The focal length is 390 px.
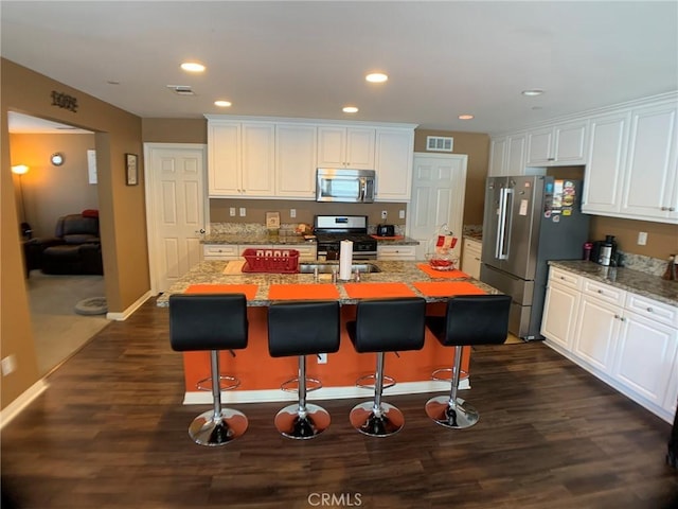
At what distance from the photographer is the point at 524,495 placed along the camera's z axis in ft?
7.13

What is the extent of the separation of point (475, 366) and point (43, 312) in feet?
16.4

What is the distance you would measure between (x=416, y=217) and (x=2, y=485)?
5.07 meters

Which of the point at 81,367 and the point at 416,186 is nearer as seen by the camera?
the point at 81,367

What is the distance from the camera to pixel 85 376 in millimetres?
3275

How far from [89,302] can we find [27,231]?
307cm

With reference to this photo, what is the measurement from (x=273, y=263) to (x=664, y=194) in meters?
3.20

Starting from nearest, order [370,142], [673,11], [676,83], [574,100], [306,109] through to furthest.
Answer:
[673,11], [676,83], [574,100], [306,109], [370,142]

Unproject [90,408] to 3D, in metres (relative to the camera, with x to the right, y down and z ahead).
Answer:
(-1.81, 1.12, 2.84)

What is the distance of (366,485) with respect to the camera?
2.22m

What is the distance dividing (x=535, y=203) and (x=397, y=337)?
2463mm

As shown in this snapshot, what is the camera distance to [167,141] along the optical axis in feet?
17.0

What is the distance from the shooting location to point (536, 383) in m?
3.38

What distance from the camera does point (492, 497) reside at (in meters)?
2.15

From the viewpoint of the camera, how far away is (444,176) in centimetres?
577

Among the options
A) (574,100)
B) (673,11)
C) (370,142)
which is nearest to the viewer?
(673,11)

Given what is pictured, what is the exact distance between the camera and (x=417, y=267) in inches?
135

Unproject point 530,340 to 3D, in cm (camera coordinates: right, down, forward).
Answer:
(208, 94, 424)

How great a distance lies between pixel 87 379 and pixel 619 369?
4.41m

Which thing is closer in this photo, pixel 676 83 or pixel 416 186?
pixel 676 83

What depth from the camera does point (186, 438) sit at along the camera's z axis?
257cm

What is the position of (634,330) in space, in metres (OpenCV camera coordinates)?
(2.33, 0.60, 3.09)

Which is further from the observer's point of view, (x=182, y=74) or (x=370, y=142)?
(x=370, y=142)
